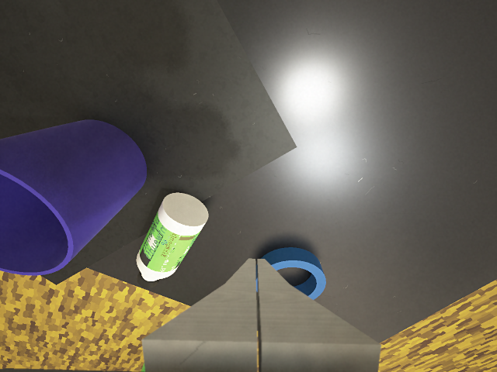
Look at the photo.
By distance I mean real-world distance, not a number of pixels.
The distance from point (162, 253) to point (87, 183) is 11.2 cm.
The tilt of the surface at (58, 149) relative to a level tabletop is 90°.
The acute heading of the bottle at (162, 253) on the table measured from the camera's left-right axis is 59°.
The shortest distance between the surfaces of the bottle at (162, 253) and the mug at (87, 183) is 3.1 cm.
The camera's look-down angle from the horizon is 62°.
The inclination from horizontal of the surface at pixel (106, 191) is 90°.
